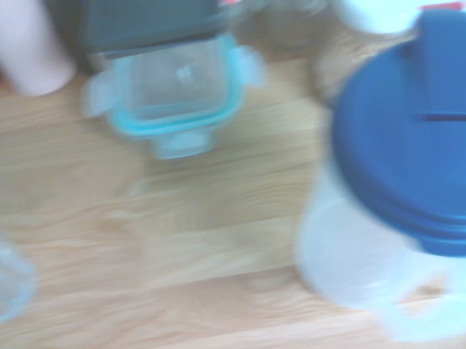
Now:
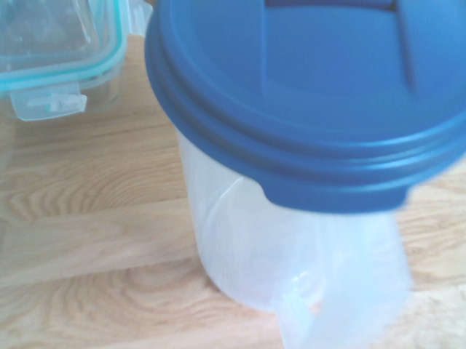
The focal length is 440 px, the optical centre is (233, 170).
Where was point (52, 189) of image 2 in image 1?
[178, 209]
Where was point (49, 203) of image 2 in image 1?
[177, 221]
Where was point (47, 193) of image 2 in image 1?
[175, 213]
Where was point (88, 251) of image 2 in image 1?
[211, 260]
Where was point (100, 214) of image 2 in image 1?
[217, 230]
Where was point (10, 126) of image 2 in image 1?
[140, 158]
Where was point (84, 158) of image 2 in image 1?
[200, 184]
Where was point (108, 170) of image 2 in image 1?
[220, 194]
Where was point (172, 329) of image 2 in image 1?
[281, 323]
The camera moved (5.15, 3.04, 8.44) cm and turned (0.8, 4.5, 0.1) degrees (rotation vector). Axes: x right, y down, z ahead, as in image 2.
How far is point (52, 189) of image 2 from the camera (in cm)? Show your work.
Match in image 1: (178, 209)
Lens distortion: small
Without the rotation = (178, 209) rotated by (-0.8, -4.5, -0.1) degrees = (142, 216)
Disparity in x = 142 − 52 = 90 px
Pixels from centre = 142 − 233 = -91 px
Depth = (focal length × move right − pixels from centre × move ahead) ÷ disparity = (440 × 5.15 − (-91) × 8.44) ÷ 90 = (2266 − (-768.04)) ÷ 90 = 3034.04 ÷ 90 = 33.7 cm
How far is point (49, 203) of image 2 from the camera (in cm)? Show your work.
Match in image 1: (177, 221)
Lens distortion: small
Without the rotation = (177, 221) rotated by (-0.8, -4.5, -0.1) degrees = (141, 228)
Disparity in x = 141 − 49 = 92 px
Pixels from centre = 141 − 233 = -92 px
Depth = (focal length × move right − pixels from centre × move ahead) ÷ disparity = (440 × 5.15 − (-92) × 8.44) ÷ 92 = (2266 − (-776.48)) ÷ 92 = 3042.48 ÷ 92 = 33.1 cm
